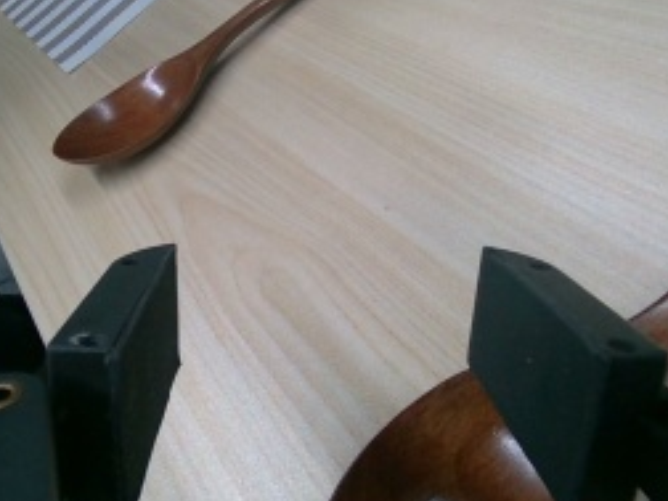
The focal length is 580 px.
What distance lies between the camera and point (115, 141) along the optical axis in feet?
0.684

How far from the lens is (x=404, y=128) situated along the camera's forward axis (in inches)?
7.09

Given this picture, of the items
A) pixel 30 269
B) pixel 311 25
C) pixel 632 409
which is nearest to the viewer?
pixel 632 409

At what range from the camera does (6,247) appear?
0.216 m

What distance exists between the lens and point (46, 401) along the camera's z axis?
61 mm

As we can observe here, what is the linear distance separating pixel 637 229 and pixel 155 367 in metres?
0.114

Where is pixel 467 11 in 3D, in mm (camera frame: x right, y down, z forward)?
(45, -80, 199)

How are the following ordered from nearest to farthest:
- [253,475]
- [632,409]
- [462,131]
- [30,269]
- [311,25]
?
[632,409]
[253,475]
[462,131]
[30,269]
[311,25]

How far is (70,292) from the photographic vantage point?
0.191 metres

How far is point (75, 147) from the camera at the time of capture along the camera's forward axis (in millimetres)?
209

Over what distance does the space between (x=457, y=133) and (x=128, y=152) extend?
117 mm

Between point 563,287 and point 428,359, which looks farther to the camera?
point 428,359

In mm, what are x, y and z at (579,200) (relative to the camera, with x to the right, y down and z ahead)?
(60, -12, 149)

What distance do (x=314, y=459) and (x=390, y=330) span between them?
36 millimetres

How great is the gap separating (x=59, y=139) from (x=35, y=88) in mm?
90

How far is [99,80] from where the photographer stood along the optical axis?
26.0 cm

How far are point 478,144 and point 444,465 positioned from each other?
0.089m

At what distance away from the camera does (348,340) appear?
0.148 m

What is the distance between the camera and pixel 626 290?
0.134 meters

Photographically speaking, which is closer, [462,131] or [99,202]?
[462,131]

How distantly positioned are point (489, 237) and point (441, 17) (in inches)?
3.61

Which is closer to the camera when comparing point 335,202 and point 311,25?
point 335,202

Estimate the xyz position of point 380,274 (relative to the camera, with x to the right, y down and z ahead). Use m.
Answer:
(0.012, 0.006, 0.156)
